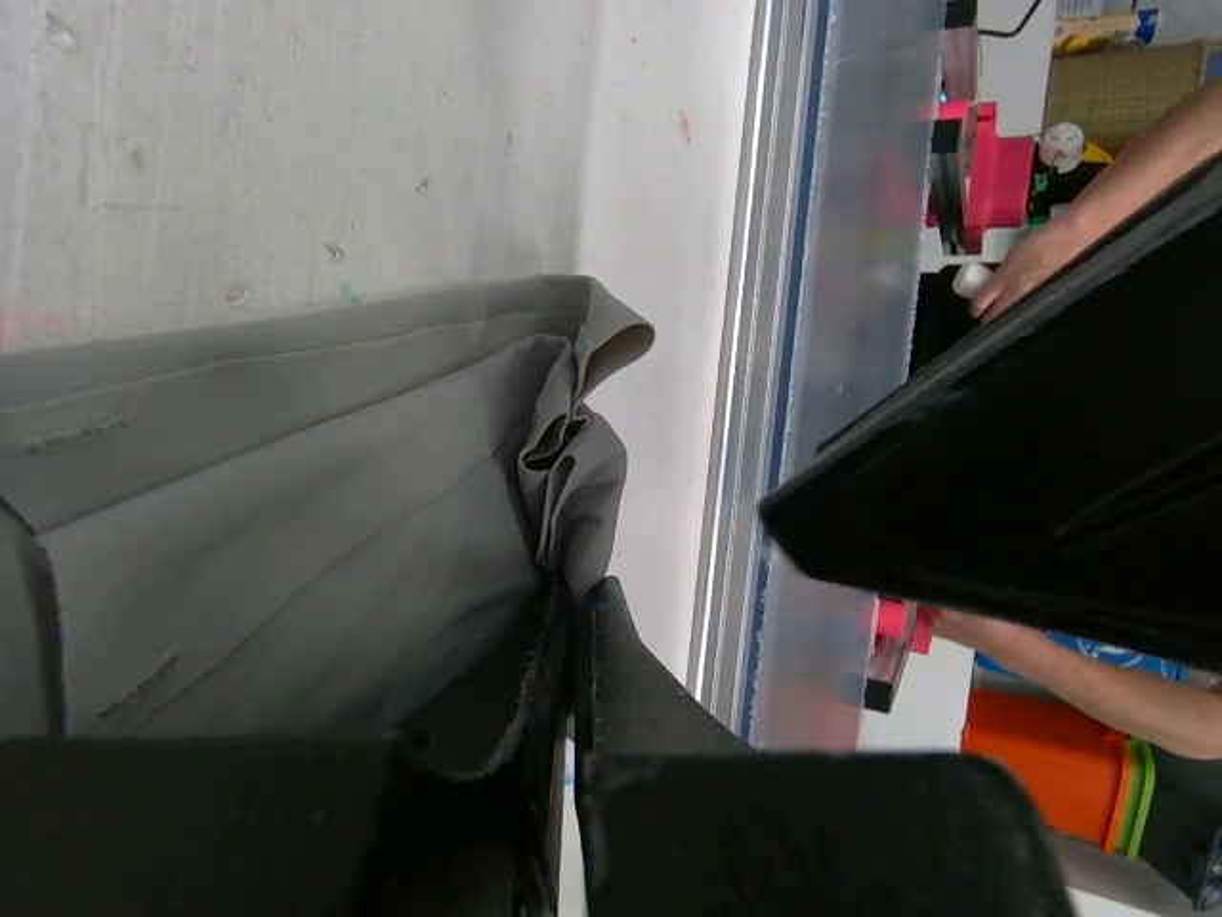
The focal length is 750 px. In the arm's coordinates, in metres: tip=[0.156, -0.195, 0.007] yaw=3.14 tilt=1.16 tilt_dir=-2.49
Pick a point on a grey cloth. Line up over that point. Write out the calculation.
Grey cloth: pixel (291, 520)
Going straight down, the gripper lands at: (557, 581)
Gap right in the picture ≈ -0.061 m
Gap up in the picture ≈ 0.032 m
Picture right, in the arm's axes = (cos(yaw), sin(yaw)) = (cos(3.14), sin(3.14)) = (-1.000, 0.002)
Picture up, in the arm's axes = (-sin(yaw), cos(yaw)) = (-0.002, -1.000)
Move = gap right × picture right + gap up × picture up = -0.061 × (-1.000, 0.002) + 0.032 × (-0.002, -1.000) = (0.061, -0.032) m
New position = tip + move = (0.156, -0.195) + (0.061, -0.032) = (0.217, -0.227) m
Distance to move = √(0.061² + (-0.032)²) = 0.069 m
Lined up already (within 0.02 m)? 0.069 ≥ 0.02, so no
